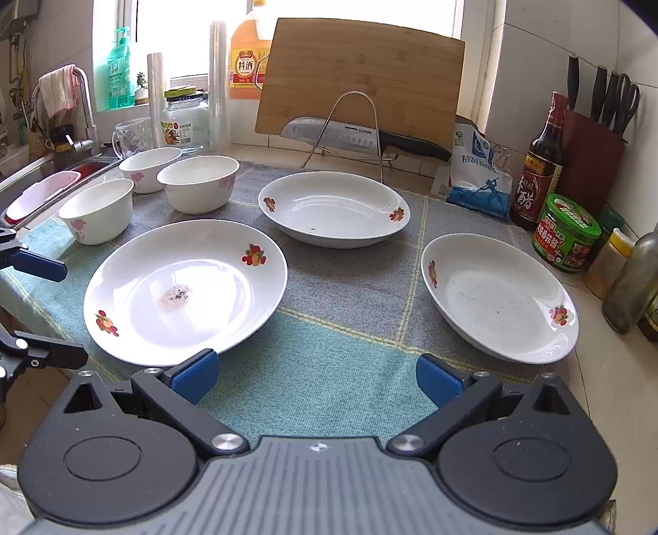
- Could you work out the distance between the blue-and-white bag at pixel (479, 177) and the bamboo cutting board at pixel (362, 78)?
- 26.1 cm
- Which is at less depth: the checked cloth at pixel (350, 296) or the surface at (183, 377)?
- the surface at (183, 377)
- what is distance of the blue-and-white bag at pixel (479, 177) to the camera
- 43.1 cm
